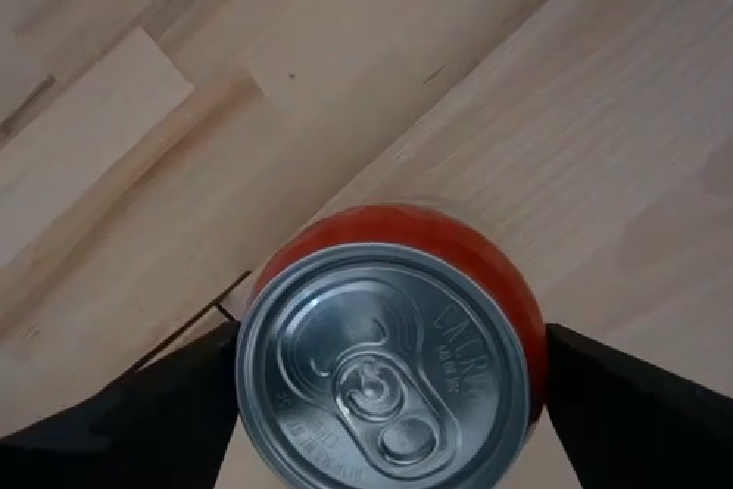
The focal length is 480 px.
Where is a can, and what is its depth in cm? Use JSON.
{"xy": [392, 346], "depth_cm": 8.6}
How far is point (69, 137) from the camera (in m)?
0.244
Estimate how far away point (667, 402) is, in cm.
6.9
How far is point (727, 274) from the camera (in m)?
0.212
